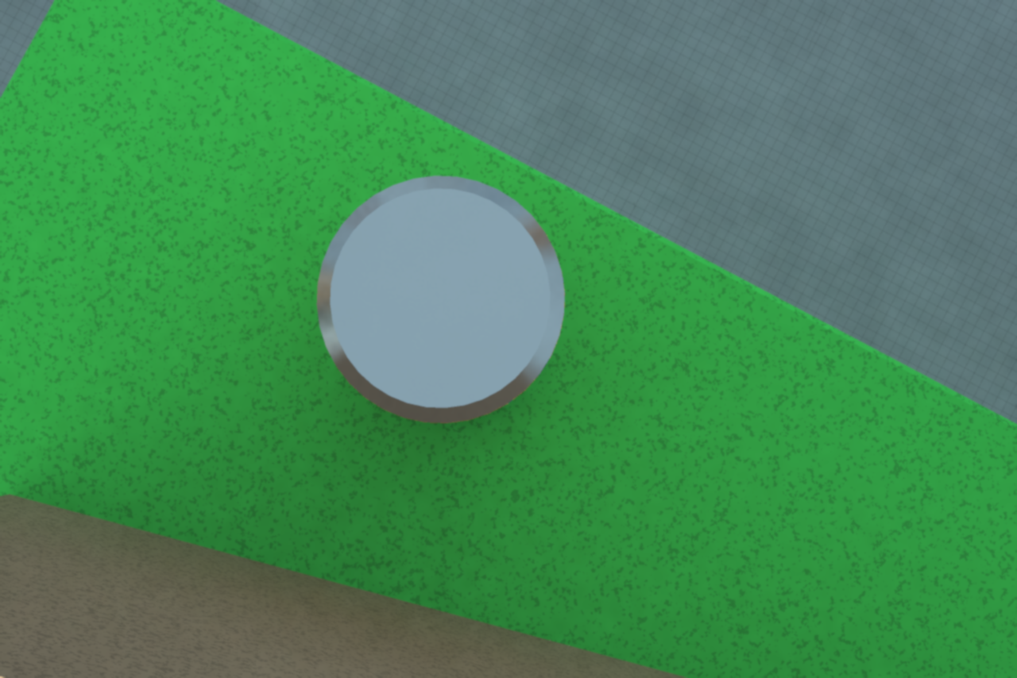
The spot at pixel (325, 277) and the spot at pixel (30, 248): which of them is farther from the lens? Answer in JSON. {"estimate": "spot at pixel (30, 248)"}
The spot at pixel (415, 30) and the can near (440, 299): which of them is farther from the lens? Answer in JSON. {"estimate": "spot at pixel (415, 30)"}
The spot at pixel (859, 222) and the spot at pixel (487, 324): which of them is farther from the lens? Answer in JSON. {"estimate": "spot at pixel (859, 222)"}
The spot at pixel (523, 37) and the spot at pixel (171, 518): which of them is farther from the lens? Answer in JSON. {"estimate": "spot at pixel (523, 37)"}
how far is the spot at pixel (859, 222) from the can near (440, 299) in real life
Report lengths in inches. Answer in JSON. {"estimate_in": 33.0}
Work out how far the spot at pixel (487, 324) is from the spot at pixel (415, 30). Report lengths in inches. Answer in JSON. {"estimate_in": 32.4}
